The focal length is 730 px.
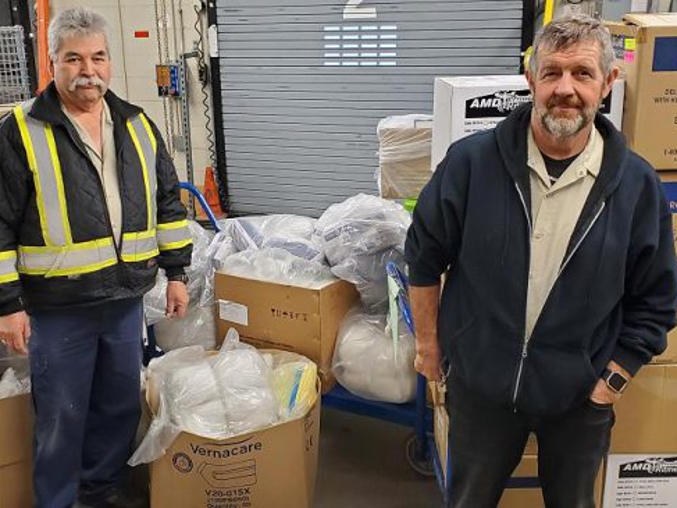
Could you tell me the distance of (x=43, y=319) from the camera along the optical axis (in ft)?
7.06

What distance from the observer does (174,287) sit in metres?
2.43

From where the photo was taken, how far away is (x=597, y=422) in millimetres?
1733

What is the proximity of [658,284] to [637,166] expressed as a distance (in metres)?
0.27

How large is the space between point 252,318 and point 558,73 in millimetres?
1680

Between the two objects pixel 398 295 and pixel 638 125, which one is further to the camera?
pixel 398 295

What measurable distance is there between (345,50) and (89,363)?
3.24 meters

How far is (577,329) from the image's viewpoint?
161cm

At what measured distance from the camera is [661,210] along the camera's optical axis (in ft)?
5.30

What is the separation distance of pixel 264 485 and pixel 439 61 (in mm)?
3120

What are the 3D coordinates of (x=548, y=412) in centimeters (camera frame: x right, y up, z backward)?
(48, -37, -168)

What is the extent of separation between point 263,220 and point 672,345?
1.85 meters

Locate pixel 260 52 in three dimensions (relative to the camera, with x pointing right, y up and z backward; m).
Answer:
(-0.55, 1.42, -5.14)

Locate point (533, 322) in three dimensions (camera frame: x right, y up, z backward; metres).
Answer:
(0.43, -0.15, -1.62)

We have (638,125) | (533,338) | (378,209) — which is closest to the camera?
(533,338)

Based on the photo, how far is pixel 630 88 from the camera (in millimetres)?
1972

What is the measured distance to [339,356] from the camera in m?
2.75

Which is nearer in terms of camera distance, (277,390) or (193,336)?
(277,390)

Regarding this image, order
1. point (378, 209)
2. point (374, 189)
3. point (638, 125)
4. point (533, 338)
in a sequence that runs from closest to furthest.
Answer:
point (533, 338) → point (638, 125) → point (378, 209) → point (374, 189)

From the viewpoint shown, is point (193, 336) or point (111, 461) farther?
point (193, 336)

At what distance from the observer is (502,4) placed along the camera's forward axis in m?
4.38

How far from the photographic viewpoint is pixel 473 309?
1664 mm

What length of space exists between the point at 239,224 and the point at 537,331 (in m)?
1.86
